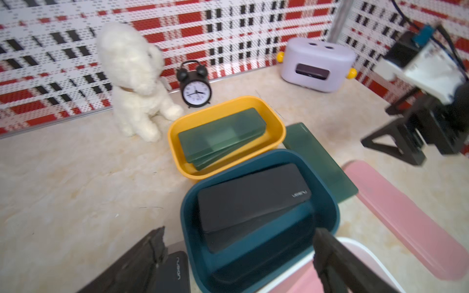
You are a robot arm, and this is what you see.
How long is the black case at (240, 199) physically? Use mm. A rough figure will do. Answer: 192
Estimate the distance between the camera and the black case at (240, 199). Use mm. A rough figure will do. Answer: 280
Estimate how far from the lens the dark blue tub is. Use mm. A rough figure will do. Answer: 267
